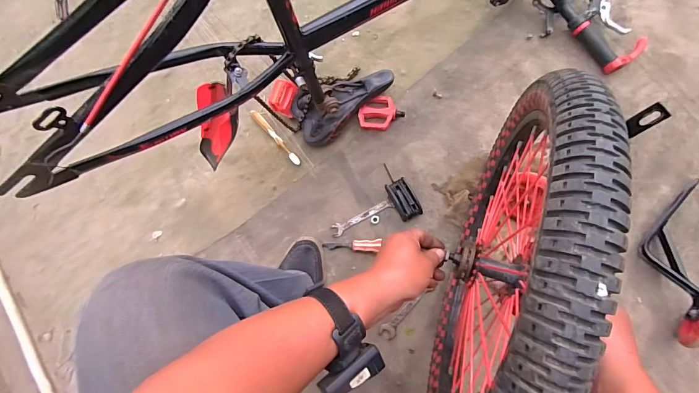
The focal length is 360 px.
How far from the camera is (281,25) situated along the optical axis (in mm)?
474

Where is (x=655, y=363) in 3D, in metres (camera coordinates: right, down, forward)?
(0.553, 0.303, 0.650)

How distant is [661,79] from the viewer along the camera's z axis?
0.710 meters

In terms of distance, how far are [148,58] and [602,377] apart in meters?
0.550

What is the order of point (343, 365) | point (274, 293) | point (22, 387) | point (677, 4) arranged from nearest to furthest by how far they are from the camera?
point (343, 365) < point (274, 293) < point (677, 4) < point (22, 387)

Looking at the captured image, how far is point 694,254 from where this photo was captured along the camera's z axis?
65.9cm

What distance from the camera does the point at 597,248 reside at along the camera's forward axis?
0.761ft

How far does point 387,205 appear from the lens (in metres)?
0.760

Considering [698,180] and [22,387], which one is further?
[22,387]

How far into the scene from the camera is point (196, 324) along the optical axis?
0.337 metres

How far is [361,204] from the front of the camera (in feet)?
2.537

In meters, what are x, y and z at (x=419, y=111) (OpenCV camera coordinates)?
(0.152, -0.184, 0.777)

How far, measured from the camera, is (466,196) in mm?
714

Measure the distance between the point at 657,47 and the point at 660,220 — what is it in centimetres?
35.5

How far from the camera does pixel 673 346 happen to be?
25.52 inches

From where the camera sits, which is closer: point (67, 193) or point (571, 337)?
point (571, 337)

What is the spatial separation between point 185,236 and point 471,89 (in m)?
0.717

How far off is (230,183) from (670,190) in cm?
88.9

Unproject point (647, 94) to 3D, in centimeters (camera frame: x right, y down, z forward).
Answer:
(59.2, -20.4, 71.5)

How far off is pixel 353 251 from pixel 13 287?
81.9cm

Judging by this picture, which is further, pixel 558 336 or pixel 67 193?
pixel 67 193

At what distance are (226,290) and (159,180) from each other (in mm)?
566

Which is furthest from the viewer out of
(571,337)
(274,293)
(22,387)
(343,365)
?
(22,387)
